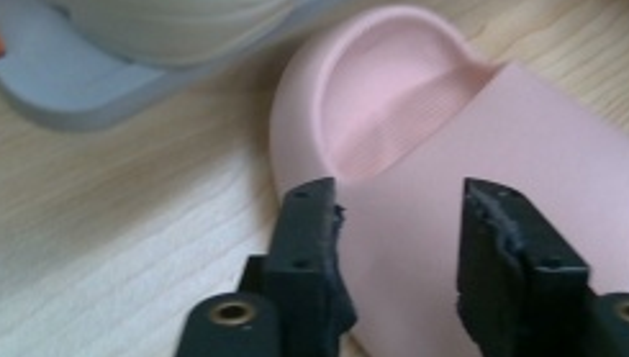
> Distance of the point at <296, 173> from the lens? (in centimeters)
Approximately 17.9 cm.
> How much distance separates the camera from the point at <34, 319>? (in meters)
Approximately 0.161 m.
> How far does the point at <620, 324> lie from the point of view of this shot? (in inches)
Approximately 2.7 in.
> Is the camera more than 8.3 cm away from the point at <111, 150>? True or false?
True.
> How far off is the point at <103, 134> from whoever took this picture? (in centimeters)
Approximately 19.6 cm.
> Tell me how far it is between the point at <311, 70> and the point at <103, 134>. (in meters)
Approximately 0.075 m.
